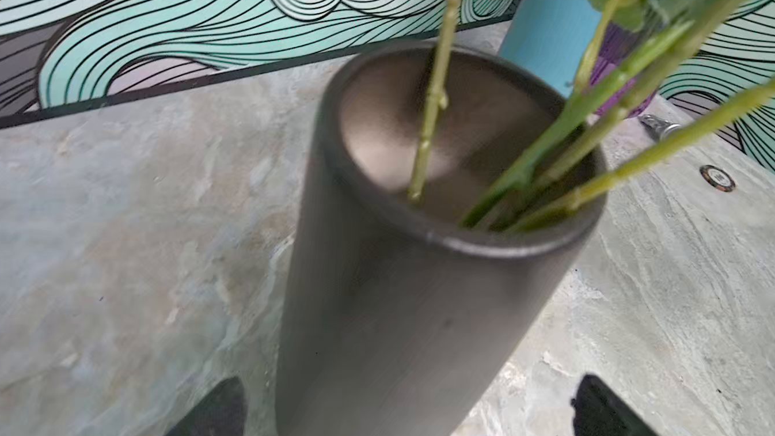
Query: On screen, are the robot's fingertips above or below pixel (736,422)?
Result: In the shot, the robot's fingertips are above pixel (736,422).
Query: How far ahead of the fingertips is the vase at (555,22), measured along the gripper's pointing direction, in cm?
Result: Estimated 34.9 centimetres.
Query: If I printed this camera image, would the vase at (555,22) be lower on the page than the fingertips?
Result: No.
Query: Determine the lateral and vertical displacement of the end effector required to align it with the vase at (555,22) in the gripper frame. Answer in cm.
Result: It's 14.9 centimetres to the right and 3.6 centimetres up.
